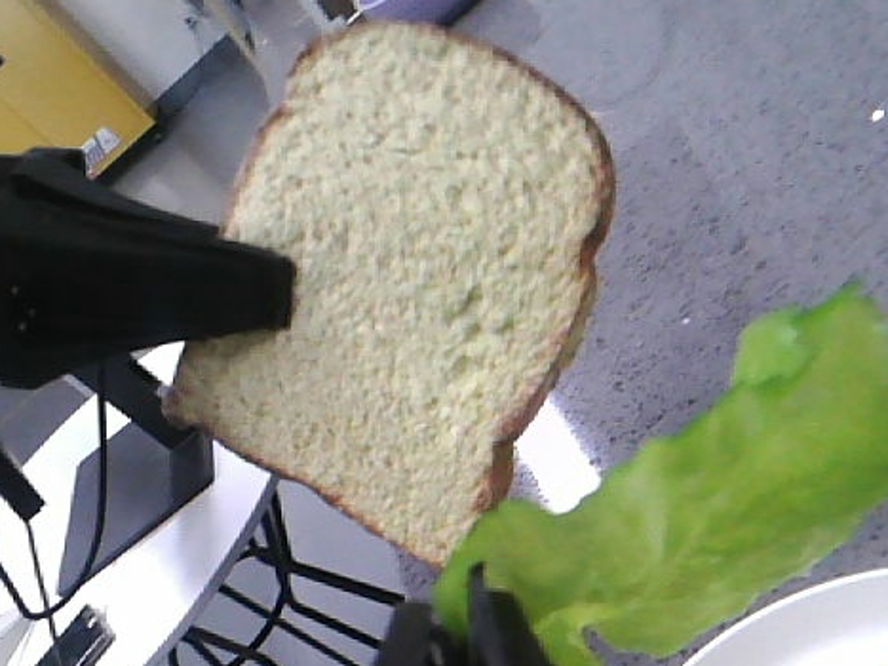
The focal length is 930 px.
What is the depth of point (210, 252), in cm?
25.8
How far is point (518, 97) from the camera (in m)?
0.24
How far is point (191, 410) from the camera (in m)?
0.29
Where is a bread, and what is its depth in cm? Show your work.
Pixel: (432, 183)
Opposite edges: (301, 481), (506, 56)
Size in pixels = sqrt((506 - 301)^2 + (481 - 56)^2) = 472 px
True size: about 13.0 cm
Depth = focal length * true size / size in pixels = 930 * 13.0 / 472 = 25.6 cm
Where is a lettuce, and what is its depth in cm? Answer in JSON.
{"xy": [830, 421], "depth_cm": 16.3}
